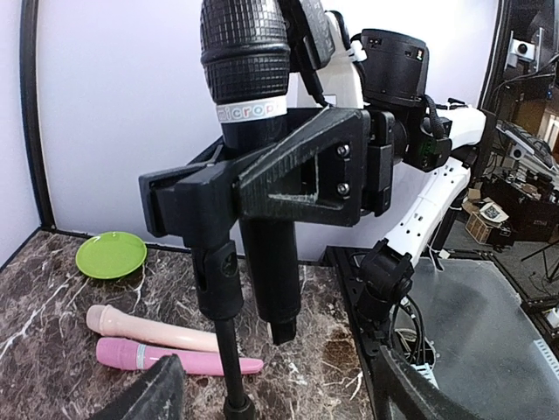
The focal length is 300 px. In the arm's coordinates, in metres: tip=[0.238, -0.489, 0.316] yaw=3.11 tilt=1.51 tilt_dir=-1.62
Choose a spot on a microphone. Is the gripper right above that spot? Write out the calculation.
Microphone: at (119, 353)
Spot straight below the gripper: below the image
Offset right in the image ≈ -0.179 m
Offset up in the image ≈ 0.151 m
Image right, in the arm's axes = (cos(yaw), sin(yaw)) = (cos(3.11), sin(3.11)) = (-1.000, 0.032)
Image up, in the arm's axes = (-sin(yaw), cos(yaw)) = (-0.032, -1.000)
Move = offset right × image right + offset up × image up = -0.179 × (-1.000, 0.032) + 0.151 × (-0.032, -1.000) = (0.174, -0.157) m
New position = tip + move = (0.238, -0.489) + (0.174, -0.157) = (0.412, -0.646) m
Distance to move = √(0.174² + (-0.157)²) = 0.234 m
Lined up (within 0.02 m)? 0.234 ≥ 0.02, so no
